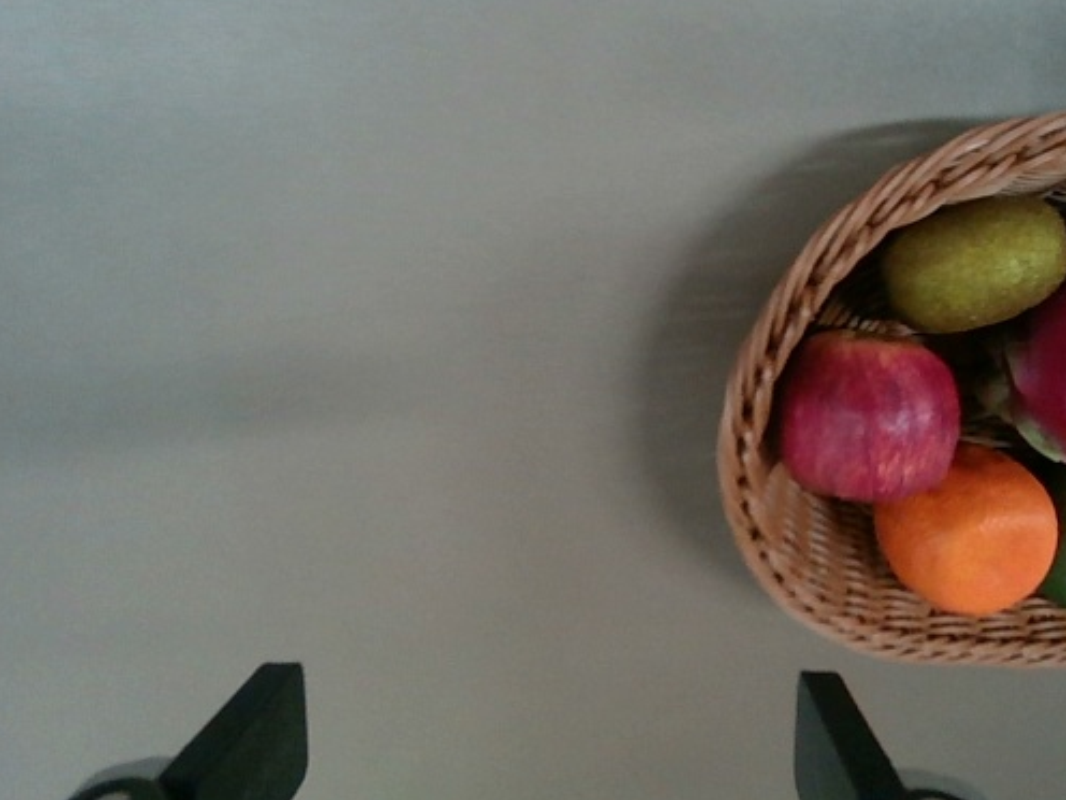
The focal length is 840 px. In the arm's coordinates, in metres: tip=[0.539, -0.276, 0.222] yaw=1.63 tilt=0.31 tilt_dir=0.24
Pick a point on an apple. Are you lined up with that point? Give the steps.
Apple: pixel (869, 418)
Where the gripper would land: (548, 346)
Gap right in the image ≈ 0.117 m
Gap up in the image ≈ -0.004 m
Image right, in the arm's axes = (cos(yaw), sin(yaw)) = (cos(1.63), sin(1.63)) = (-0.059, 0.998)
Image up, in the arm's axes = (-sin(yaw), cos(yaw)) = (-0.998, -0.059)
Move = gap right * image right + gap up * image up = 0.117 * (-0.059, 0.998) + (-0.004) * (-0.998, -0.059) = (-0.003, 0.117) m
Target = tip + move = (0.539, -0.276) + (-0.003, 0.117) = (0.536, -0.159) m
Length of the move = sqrt((-0.003)^2 + 0.117^2) = 0.117 m
Lined up (within 0.02 m)? 0.117 >= 0.02, so no
